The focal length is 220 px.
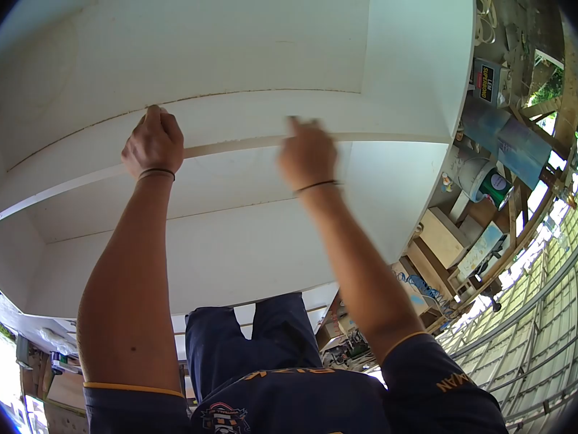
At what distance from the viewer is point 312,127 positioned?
29.5 cm

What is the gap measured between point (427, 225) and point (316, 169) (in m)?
1.783

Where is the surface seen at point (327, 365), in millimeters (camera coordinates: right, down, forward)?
(866, 3274, 4099)

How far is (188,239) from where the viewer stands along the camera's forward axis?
766mm

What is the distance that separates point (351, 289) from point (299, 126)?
0.231m

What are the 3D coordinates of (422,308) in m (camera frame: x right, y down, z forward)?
(1.273, 0.869, 1.722)

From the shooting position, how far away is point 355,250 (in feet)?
0.855

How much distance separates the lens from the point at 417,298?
168.5 centimetres

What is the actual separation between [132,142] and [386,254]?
2.813ft

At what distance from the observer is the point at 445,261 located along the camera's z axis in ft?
4.858

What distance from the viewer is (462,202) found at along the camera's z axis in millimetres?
1498

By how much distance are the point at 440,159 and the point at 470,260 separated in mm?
1243

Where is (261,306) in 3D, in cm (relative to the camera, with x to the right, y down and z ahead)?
(-8.2, 27.0, 63.8)

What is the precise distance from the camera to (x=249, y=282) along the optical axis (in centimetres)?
67.0

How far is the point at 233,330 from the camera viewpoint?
1.745 feet

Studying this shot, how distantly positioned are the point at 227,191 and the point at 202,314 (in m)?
0.540

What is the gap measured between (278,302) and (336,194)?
45.3 centimetres

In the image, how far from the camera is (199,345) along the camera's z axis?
46.0 cm
